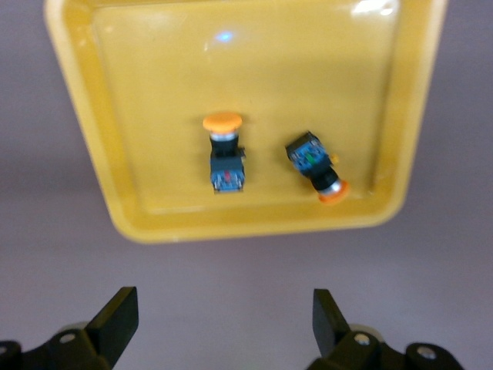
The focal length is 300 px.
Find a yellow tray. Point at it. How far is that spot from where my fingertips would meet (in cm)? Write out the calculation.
Where the fingertips would meet: pixel (228, 294), depth ≈ 16.4 cm
Yellow tray: pixel (337, 69), depth ≈ 29.8 cm
Forward = object depth - fingertip depth = 29.8 - 16.4 = 13.4 cm
Right of the fingertips ≈ 10.1 cm
Down from the fingertips ≈ -17.7 cm
Total distance = sqrt(forward^2 + right^2 + down^2) = sqrt(13.4^2 + 10.1^2 + (-17.7)^2) = 24.4 cm
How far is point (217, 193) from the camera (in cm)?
36.0
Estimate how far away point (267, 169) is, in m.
0.348
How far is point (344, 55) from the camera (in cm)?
29.2
